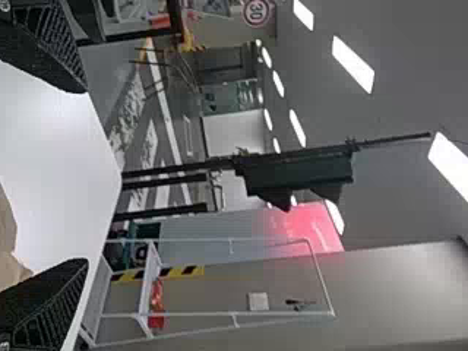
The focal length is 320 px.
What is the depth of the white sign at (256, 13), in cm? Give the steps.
Actual span ≈ 47.6 cm
Opposite edges: (243, 13), (269, 13)
Apparent span = 269 − 243 = 26 px
Depth = focal length × actual span / apparent span = 320 × 47.6 / 26 = 585.8 cm
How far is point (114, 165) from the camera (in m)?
0.781
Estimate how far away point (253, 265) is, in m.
2.386
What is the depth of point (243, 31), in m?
5.876
